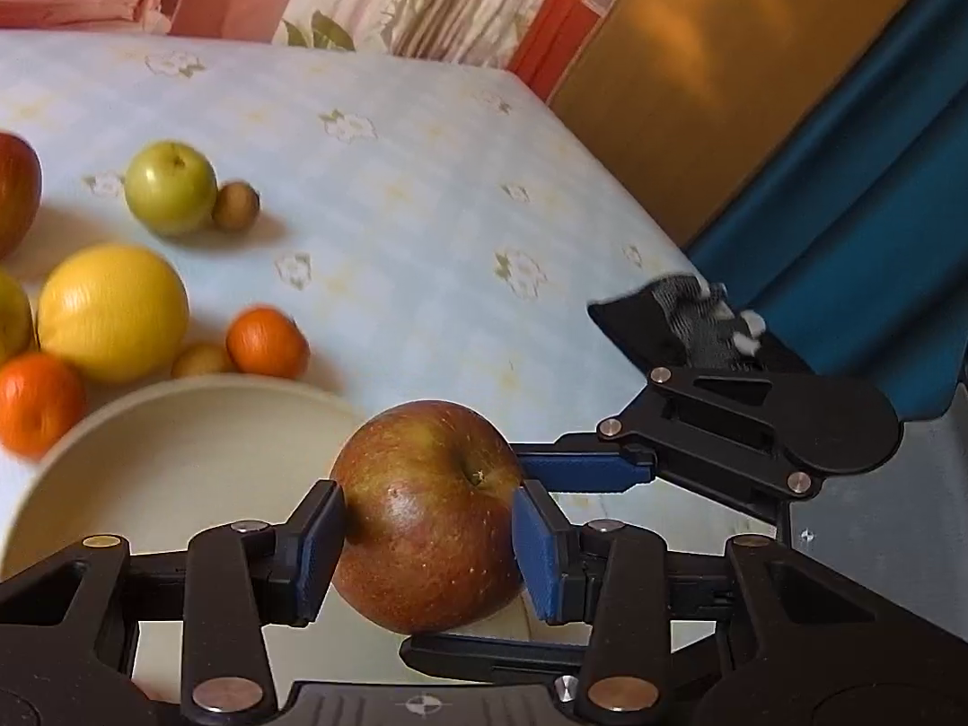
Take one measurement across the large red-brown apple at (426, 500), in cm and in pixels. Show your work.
True size ≈ 6.0 cm
Edge pixels: (425, 400), (429, 631)
Apparent size = √((429 − 425)² + (631 − 400)²) = 231 px
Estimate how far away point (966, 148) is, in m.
0.547
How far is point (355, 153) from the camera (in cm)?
45.0
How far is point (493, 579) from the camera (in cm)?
15.3
